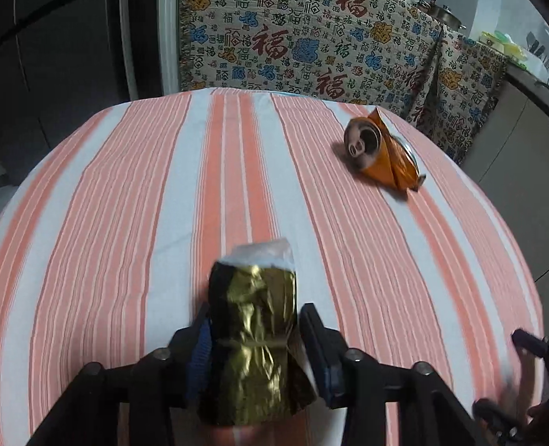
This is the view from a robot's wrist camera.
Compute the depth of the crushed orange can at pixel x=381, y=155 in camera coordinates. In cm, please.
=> 19.5
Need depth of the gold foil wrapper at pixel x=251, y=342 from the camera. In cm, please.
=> 9.0
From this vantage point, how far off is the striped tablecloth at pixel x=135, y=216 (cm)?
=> 15.6
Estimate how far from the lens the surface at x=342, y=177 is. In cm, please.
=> 22.3
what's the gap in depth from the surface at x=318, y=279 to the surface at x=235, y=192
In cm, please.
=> 3.7
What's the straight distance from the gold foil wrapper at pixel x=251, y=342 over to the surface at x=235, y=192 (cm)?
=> 12.2
